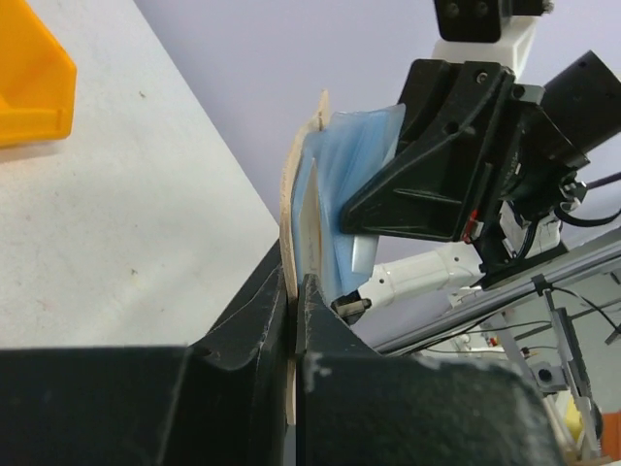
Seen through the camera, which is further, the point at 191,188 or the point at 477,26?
the point at 191,188

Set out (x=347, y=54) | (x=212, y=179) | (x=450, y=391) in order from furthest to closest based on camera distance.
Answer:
(x=347, y=54) → (x=212, y=179) → (x=450, y=391)

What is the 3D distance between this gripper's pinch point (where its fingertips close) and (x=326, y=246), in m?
0.04

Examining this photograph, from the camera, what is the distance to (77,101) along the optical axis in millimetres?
437

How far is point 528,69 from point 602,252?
36.9 centimetres

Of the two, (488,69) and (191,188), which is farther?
(191,188)

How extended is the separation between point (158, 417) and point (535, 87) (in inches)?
9.38

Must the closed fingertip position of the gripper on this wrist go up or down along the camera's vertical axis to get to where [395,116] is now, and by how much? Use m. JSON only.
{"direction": "up", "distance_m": 0.077}

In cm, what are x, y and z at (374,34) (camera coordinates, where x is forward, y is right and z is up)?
(70.2, 12.2, 37.6)

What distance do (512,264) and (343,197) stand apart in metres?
0.44

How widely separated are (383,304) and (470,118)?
0.34 metres

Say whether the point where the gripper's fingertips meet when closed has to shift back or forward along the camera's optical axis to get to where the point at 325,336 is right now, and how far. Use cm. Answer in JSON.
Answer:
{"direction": "back", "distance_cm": 6.5}

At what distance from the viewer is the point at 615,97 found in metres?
0.23

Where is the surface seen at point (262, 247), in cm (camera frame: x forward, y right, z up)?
(68.7, -8.2, -1.7)

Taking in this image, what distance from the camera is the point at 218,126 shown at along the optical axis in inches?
30.84

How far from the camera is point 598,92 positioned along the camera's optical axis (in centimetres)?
23.8

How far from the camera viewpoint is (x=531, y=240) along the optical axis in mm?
479

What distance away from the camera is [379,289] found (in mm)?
500

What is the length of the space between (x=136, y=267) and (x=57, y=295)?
3.71 inches

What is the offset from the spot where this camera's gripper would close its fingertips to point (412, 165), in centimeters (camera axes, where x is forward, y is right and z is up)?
(4.7, 5.9, 5.4)

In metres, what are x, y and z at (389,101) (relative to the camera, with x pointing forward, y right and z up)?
(0.728, 0.155, 0.260)

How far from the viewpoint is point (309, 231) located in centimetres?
14.4

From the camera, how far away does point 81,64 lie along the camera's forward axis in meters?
0.48

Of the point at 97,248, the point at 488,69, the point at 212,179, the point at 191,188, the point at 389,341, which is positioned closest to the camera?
the point at 488,69

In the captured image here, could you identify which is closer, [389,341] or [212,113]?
[212,113]

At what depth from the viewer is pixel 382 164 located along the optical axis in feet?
0.65

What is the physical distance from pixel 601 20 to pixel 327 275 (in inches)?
31.02
